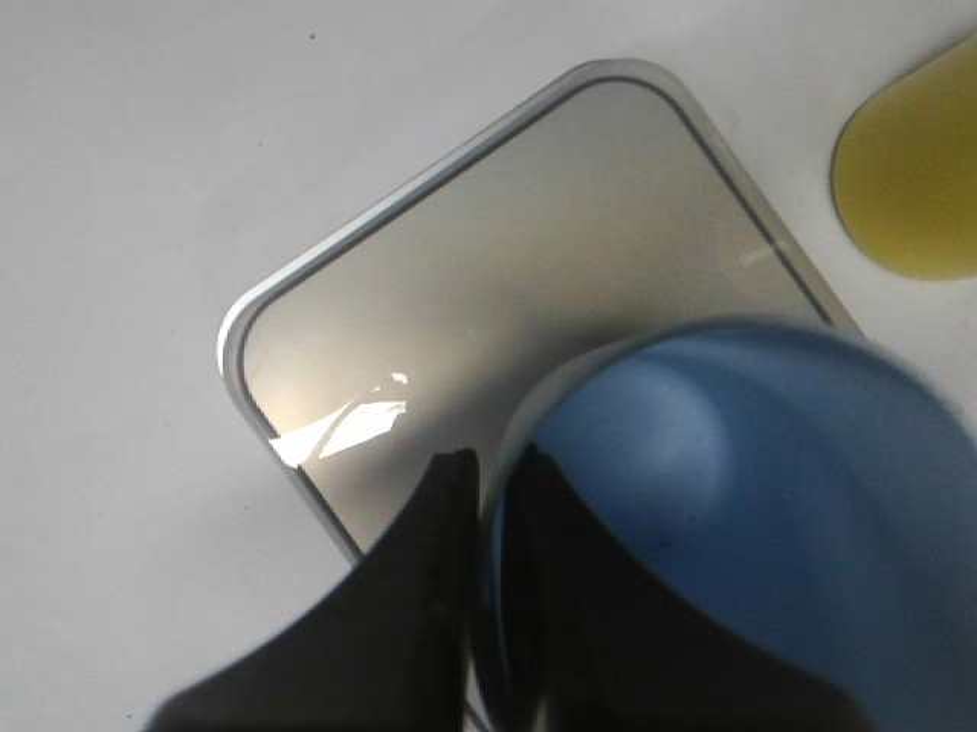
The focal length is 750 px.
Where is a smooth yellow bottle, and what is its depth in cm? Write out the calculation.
Pixel: (904, 176)
Edge pixels: (904, 77), (904, 273)
Size in the image = 273 - 77 = 196 px
Real size: about 5.6 cm
Depth = focal length * real size / size in the image = 750 * 5.6 / 196 = 21.4 cm
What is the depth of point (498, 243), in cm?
18.9
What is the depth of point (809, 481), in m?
0.167
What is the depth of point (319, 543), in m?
0.221
